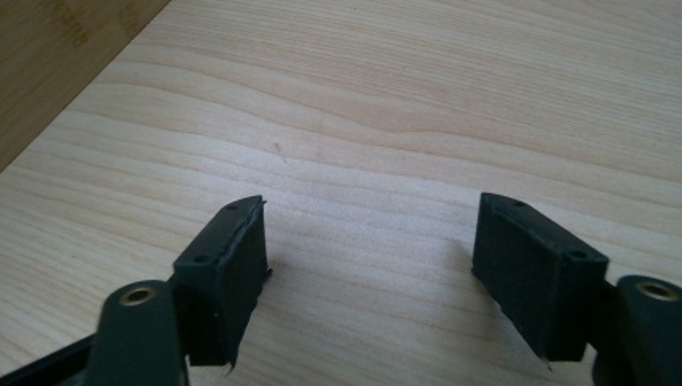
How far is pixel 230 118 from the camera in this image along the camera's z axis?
135mm

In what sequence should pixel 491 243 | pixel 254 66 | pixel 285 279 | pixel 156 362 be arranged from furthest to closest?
pixel 254 66
pixel 285 279
pixel 491 243
pixel 156 362

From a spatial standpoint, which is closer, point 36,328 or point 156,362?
point 156,362

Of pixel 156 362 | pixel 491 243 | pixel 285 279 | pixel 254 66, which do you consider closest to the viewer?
pixel 156 362

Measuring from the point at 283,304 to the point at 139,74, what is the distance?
11.8 centimetres

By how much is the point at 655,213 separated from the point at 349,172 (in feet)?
0.337

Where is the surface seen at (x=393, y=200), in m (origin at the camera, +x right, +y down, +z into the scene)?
(0.018, 0.002, 0.117)

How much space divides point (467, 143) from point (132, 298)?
0.114 metres

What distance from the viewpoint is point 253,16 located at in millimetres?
168

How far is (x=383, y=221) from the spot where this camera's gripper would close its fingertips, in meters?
0.005

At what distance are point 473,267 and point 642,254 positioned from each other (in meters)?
0.054

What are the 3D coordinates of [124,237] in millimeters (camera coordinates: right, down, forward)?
(-68, 14, 110)

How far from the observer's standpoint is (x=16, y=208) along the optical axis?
0.115 m

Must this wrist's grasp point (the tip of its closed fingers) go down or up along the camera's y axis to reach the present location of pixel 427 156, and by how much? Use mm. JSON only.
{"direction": "up", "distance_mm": 22}

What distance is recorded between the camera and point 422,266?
106 millimetres

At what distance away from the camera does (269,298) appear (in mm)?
101

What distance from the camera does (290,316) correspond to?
0.098m

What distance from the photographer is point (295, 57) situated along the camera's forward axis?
153 millimetres

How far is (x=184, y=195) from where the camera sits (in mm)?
118

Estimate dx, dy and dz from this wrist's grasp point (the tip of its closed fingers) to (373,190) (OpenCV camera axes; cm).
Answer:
(0.3, -0.9, 0.7)

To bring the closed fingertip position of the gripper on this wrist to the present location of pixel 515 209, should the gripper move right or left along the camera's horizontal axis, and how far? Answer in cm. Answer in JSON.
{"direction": "right", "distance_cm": 3.1}

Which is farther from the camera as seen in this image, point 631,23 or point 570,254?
point 631,23

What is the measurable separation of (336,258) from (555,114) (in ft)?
0.343

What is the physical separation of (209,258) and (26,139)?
0.116 meters

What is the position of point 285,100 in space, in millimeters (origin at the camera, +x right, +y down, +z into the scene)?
(-22, -38, 140)

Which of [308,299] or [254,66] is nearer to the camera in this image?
[308,299]

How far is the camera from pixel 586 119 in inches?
5.36
